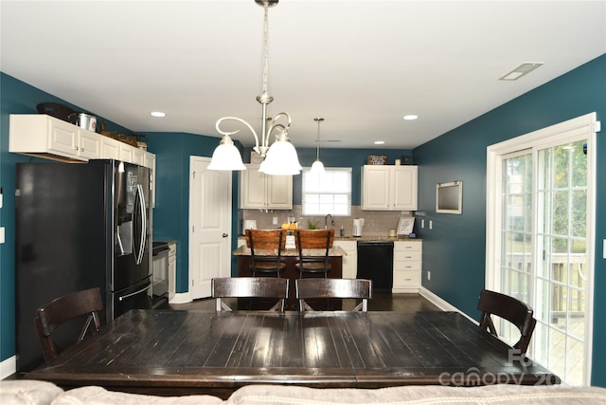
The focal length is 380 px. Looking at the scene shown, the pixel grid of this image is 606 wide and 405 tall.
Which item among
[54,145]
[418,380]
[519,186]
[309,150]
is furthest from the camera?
[309,150]

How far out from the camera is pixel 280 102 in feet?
12.3

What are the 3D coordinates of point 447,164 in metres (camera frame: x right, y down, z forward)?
(2.02, -0.53, 5.28)

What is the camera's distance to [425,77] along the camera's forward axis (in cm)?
296

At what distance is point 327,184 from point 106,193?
447cm

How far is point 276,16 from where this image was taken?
2020 millimetres

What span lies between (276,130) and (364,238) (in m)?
2.33

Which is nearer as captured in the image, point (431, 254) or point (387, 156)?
point (431, 254)

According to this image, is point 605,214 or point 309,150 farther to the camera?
point 309,150

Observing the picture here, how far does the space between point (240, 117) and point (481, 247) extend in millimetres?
3095

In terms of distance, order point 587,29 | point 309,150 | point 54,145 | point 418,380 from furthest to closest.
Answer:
point 309,150 → point 54,145 → point 587,29 → point 418,380

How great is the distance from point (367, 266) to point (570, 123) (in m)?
3.88

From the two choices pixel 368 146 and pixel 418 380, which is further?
pixel 368 146

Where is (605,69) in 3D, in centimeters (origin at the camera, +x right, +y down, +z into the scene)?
(194, -85, 242)

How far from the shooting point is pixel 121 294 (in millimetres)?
3178

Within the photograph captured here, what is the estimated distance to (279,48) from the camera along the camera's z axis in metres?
2.43

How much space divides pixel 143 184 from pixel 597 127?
3.64 meters

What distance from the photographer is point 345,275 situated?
20.0 ft

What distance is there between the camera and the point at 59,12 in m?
2.00

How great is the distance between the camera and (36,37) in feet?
7.52

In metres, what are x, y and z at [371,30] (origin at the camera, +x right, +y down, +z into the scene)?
(0.39, -0.99, 2.17)

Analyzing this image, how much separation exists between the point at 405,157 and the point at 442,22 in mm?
4827

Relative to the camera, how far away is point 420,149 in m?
6.55
